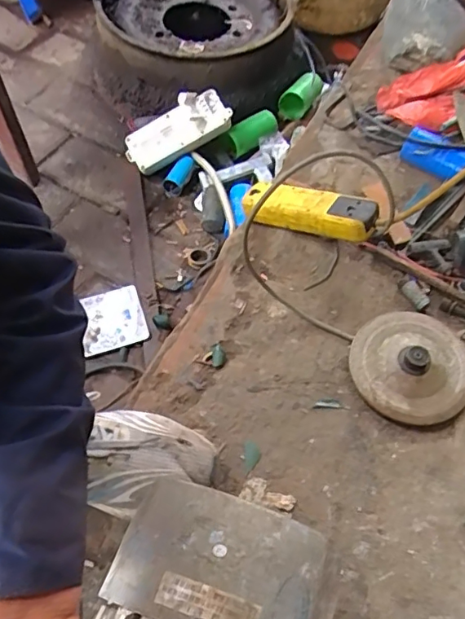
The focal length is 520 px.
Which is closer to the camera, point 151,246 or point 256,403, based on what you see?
point 256,403

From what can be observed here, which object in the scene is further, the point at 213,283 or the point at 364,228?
the point at 213,283

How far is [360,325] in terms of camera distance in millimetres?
665

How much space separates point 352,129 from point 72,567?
777 millimetres

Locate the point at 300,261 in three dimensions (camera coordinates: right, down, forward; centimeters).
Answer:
(9.4, -6.6, 72.0)

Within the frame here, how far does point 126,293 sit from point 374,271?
0.416 m

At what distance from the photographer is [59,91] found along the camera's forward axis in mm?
1266

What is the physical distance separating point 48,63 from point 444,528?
1.305m

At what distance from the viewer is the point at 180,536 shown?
355 mm

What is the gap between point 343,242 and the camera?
0.722 m

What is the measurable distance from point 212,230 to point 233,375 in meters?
0.400

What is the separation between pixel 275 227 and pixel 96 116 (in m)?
0.634

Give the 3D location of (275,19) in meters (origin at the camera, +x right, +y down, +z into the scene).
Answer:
(0.096, -0.643, 1.195)

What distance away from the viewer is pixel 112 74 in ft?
3.771

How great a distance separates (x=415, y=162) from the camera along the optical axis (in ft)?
2.616

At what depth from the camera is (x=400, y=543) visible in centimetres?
51.4

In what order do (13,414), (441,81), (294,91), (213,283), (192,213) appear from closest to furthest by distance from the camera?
(13,414)
(213,283)
(441,81)
(192,213)
(294,91)

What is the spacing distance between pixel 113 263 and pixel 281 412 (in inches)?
18.75

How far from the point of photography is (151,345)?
83.3 cm

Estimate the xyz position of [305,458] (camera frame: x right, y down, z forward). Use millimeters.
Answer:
(80, 165, 564)

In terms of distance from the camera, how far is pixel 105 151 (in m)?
1.106

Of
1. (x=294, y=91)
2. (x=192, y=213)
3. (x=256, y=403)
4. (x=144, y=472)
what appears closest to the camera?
(x=144, y=472)

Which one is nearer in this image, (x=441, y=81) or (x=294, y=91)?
(x=441, y=81)
